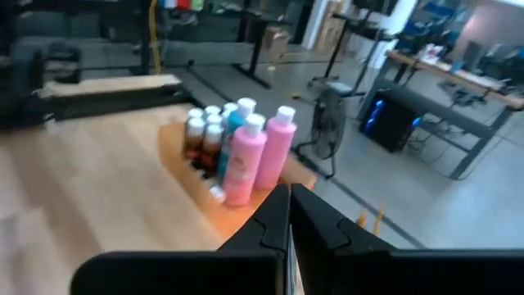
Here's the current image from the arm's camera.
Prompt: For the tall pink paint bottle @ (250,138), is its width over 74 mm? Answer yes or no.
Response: no

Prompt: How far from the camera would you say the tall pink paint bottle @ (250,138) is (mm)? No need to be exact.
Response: approx. 390 mm

